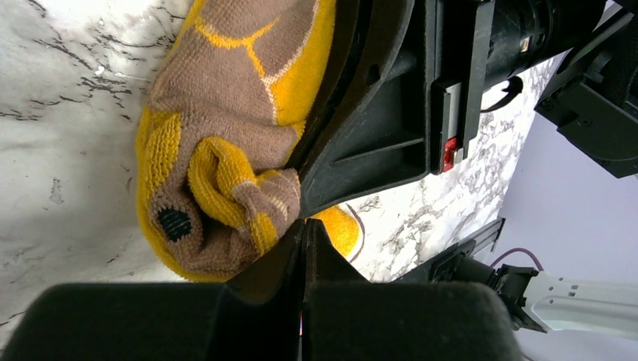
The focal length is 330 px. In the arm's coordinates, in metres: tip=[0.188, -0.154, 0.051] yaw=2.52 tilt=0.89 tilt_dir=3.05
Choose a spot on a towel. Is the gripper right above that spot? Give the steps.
Towel: pixel (238, 82)
Going straight down, the gripper lands at: (247, 193)
Gap right in the image ≈ -0.007 m
Gap up in the image ≈ 0.060 m
Image right, in the arm's axes = (cos(yaw), sin(yaw)) = (cos(2.52), sin(2.52)) = (-0.813, 0.582)
Image up, in the arm's axes = (-sin(yaw), cos(yaw)) = (-0.582, -0.813)
Move = gap right × image right + gap up × image up = -0.007 × (-0.813, 0.582) + 0.060 × (-0.582, -0.813) = (-0.029, -0.053) m
New position = tip + move = (0.188, -0.154) + (-0.029, -0.053) = (0.159, -0.207) m
Distance to move = √((-0.029)² + (-0.053)²) = 0.060 m
Lined up (within 0.02 m)? 0.060 ≥ 0.02, so no
